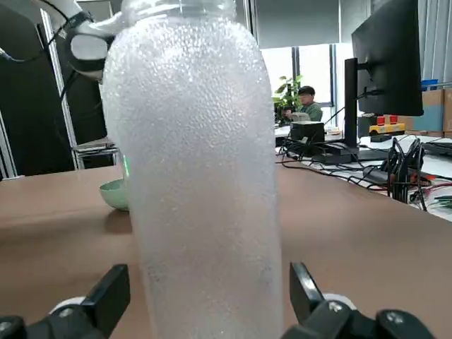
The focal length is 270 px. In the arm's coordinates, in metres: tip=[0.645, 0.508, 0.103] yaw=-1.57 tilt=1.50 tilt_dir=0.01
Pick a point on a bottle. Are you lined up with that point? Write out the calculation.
Bottle: at (205, 176)
Going straight down, the gripper lands: below the image
Error right in the image ~ 0.004 m
Error up in the image ~ -0.024 m, after correcting for the viewing angle (in raw pixels, the point is above the landing spot)
Image right, in the arm's axes = (cos(yaw), sin(yaw)) = (cos(-1.57), sin(-1.57)) = (0.001, -1.000)
Image up, in the arm's axes = (-sin(yaw), cos(yaw)) = (1.000, 0.001)
Move = error right * image right + error up * image up = 0.004 * (0.001, -1.000) + (-0.024) * (1.000, 0.001) = (-0.024, -0.004) m
Goal = tip + move = (0.645, 0.508) + (-0.024, -0.004) = (0.621, 0.504) m
Length of the move = sqrt((-0.024)**2 + (-0.004)**2) = 0.024 m
Lined up (within 0.02 m)? 0.024 >= 0.02, so no
